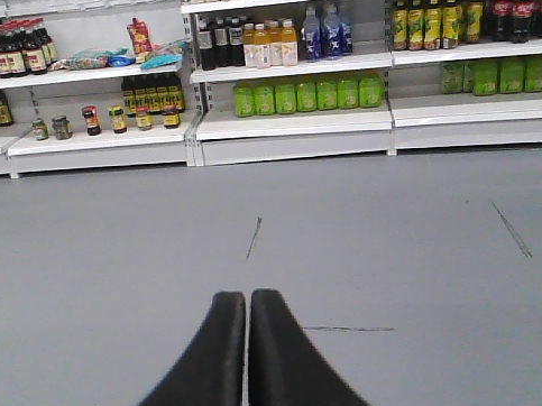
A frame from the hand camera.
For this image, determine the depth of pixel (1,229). About 2.243 m
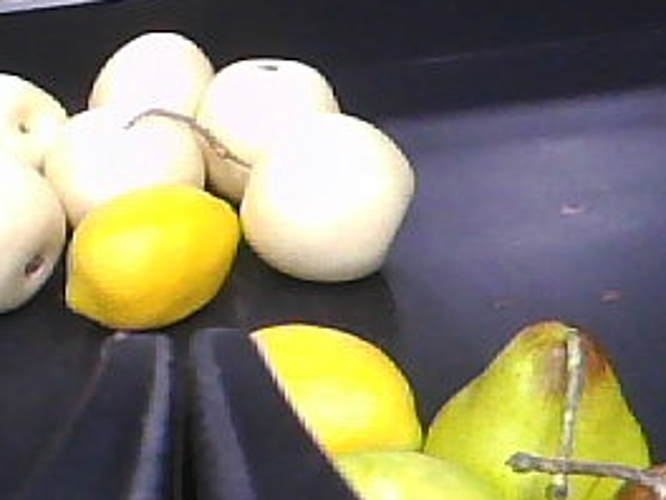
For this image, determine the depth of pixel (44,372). About 0.578 m
